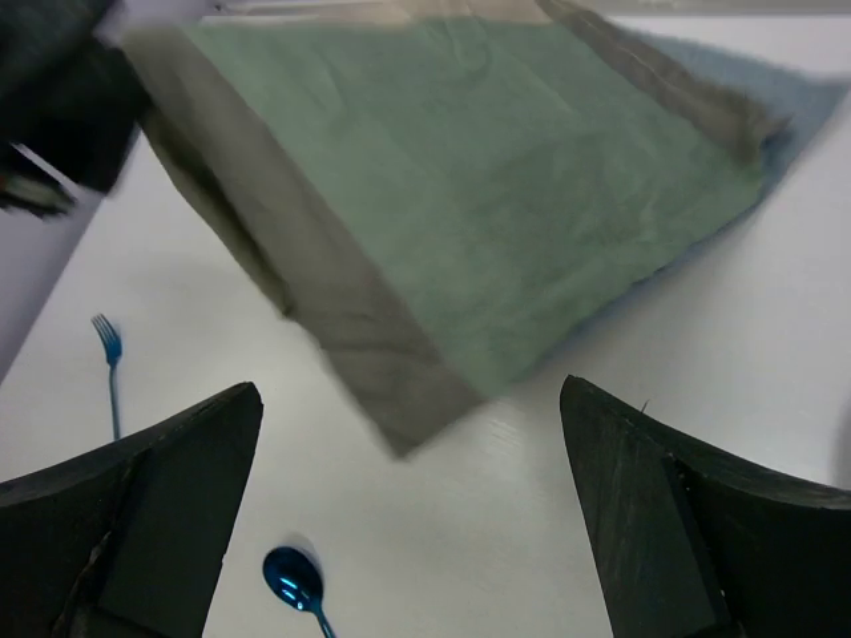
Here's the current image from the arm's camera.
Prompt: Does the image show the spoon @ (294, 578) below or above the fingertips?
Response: below

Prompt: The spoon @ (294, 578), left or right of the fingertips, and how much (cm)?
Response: 9.3 cm to the left

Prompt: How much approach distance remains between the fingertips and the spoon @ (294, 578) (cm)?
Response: 2.2 cm

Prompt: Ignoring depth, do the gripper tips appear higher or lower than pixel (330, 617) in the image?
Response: higher

